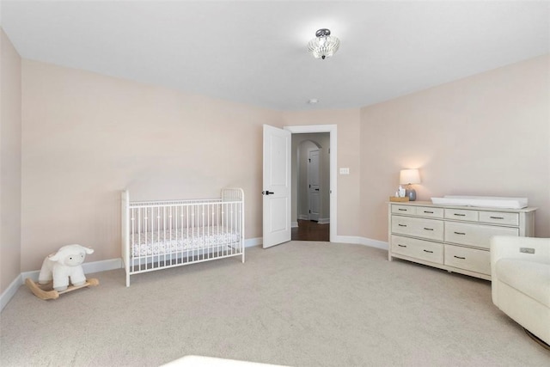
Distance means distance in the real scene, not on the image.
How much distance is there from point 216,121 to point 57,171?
195 cm

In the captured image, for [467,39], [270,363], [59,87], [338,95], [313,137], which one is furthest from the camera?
[313,137]

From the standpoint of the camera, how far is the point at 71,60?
2611mm

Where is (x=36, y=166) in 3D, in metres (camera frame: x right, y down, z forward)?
(-2.39, -0.17, 2.63)

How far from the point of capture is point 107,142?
2.98 meters

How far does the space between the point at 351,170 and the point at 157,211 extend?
9.73 feet

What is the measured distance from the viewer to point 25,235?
8.48 feet

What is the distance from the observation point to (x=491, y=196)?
9.21 feet

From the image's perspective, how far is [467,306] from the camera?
6.96 ft

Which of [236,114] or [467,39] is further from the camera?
[236,114]

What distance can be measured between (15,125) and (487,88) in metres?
4.75

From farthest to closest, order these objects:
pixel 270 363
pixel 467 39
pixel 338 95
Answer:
pixel 338 95, pixel 467 39, pixel 270 363

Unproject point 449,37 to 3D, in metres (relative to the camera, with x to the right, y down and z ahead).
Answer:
(1.44, -1.21, 2.16)

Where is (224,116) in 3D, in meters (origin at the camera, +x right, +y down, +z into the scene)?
(-0.74, -0.99, 3.88)

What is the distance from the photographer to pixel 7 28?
2068mm

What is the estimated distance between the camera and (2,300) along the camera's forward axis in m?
2.05

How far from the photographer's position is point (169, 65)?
107 inches

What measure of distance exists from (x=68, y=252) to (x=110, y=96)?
1732 millimetres

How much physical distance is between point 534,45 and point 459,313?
7.85 feet

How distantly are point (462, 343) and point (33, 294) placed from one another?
336cm

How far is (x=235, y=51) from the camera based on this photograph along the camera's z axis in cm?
241

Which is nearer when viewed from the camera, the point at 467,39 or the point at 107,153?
the point at 467,39

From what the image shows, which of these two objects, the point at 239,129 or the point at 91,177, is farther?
the point at 239,129
